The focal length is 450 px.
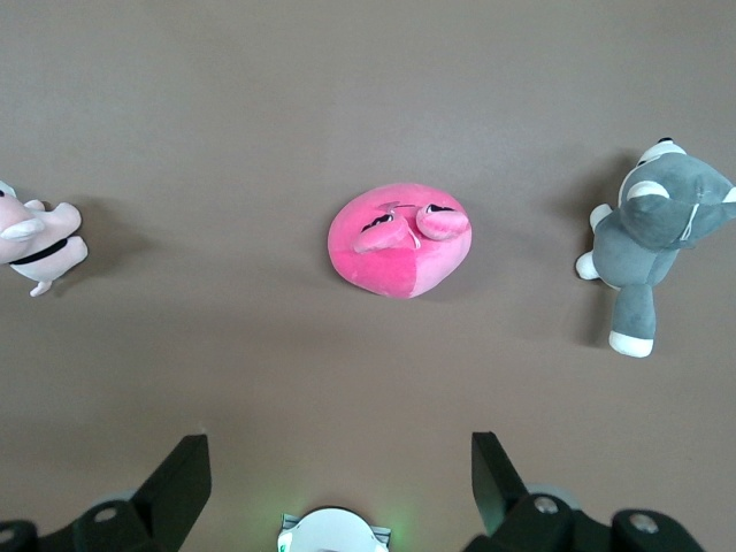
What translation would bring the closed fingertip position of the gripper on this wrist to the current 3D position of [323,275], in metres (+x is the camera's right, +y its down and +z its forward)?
(-0.060, -0.063, 0.510)

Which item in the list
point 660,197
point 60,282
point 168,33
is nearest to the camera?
point 660,197

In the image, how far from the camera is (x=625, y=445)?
0.71 m

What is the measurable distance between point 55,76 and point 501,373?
2.596ft

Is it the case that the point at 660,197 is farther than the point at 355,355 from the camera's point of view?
No

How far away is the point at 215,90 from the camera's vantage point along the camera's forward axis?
0.63 meters

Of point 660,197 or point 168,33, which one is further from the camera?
point 168,33

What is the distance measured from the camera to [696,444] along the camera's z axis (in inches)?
27.82

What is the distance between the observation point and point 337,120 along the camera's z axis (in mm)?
635

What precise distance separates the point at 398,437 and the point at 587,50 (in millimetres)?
637

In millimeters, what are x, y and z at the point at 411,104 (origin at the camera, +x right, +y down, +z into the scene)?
(57, -247, 630)

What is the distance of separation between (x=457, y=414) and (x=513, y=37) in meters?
0.56

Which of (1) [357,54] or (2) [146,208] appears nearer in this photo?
(1) [357,54]

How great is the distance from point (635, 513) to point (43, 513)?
963 millimetres

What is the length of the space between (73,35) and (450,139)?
553 millimetres

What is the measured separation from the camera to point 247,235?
666 mm

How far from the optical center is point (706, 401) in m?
0.69

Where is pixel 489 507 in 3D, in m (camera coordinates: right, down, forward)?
(0.034, 0.067, 0.128)

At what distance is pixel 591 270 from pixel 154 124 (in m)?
0.67

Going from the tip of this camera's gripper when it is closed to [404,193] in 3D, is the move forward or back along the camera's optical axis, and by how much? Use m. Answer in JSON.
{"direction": "forward", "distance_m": 0.391}

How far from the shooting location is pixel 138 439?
0.72m

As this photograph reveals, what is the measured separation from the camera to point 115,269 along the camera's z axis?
678 mm

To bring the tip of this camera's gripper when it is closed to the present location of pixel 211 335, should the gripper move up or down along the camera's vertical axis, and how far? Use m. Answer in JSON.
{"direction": "down", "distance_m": 0.030}

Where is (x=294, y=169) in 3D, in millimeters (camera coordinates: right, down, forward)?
(-110, -158, 648)

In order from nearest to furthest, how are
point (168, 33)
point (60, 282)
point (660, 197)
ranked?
point (660, 197)
point (168, 33)
point (60, 282)

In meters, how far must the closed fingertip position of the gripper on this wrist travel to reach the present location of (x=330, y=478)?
0.63

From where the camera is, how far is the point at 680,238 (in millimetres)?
521
